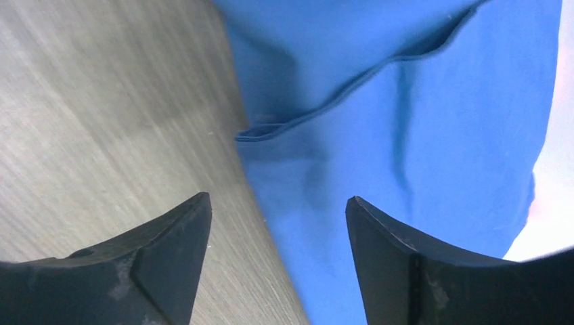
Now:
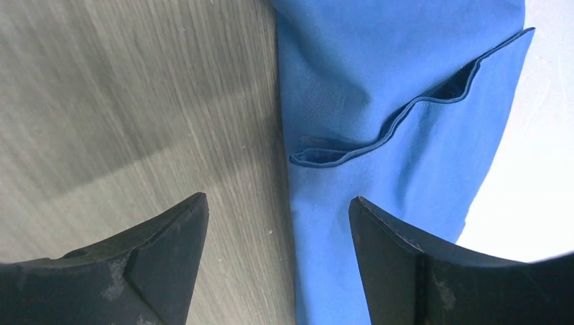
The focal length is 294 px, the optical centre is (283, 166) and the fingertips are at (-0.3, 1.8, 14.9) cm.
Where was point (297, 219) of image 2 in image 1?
[260, 199]
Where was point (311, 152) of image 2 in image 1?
[259, 128]
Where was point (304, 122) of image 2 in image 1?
[254, 100]
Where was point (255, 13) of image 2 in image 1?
[196, 2]
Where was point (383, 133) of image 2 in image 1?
[332, 98]
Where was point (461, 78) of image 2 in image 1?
[453, 30]
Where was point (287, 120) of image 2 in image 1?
[244, 102]
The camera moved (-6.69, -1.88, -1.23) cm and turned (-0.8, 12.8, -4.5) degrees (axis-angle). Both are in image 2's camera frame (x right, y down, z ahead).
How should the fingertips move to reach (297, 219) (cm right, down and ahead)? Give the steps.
In image 1: (260, 199)
Lens distortion: small
Corrected for the turn = (260, 199) rotated by (0.8, -12.8, 4.5) degrees = (189, 192)
Shift in x = 189 - 297 = -108 px
Pixels from centre = 189 - 283 = -94 px
Depth = (focal length * move right - pixels from centre * move ahead) / shift = (294 * (-6.69) - (-94) * (-1.23)) / (-108) = (-1966.86 - 115.62) / (-108) = -2082.48 / (-108) = 19.3 cm
Right of the camera = (x - centre x) * depth / focal length = (297 - 283) * 19.3 / 294 = 0.9 cm
Down from the camera = (y - centre y) * depth / focal length = (219 - 166) * 19.3 / 294 = 3.5 cm
From the fingertips = (right, down, depth) - fingertips = (0.9, 3.5, 19.3) - (-0.3, 1.8, 14.9) = (1.2, 1.7, 4.4) cm
Between the fingers? no
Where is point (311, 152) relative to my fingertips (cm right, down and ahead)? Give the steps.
In image 1: (259, 128)
Lens distortion: small
Corrected for the turn = (259, 128) rotated by (0.8, -12.8, 4.5) degrees = (194, 118)
Shift in x = 194 - 311 = -117 px
Pixels from centre = 194 - 283 = -89 px
Depth = (focal length * move right - pixels from centre * move ahead) / shift = (294 * (-6.69) - (-89) * (-1.23)) / (-117) = (-1966.86 - 109.47) / (-117) = -2076.33 / (-117) = 17.7 cm
Right of the camera = (x - centre x) * depth / focal length = (311 - 283) * 17.7 / 294 = 1.7 cm
Down from the camera = (y - centre y) * depth / focal length = (152 - 166) * 17.7 / 294 = -0.8 cm
From the fingertips = (right, down, depth) - fingertips = (1.7, -0.8, 17.7) - (-0.3, 1.8, 14.9) = (2.0, -2.6, 2.8) cm
Between the fingers? no
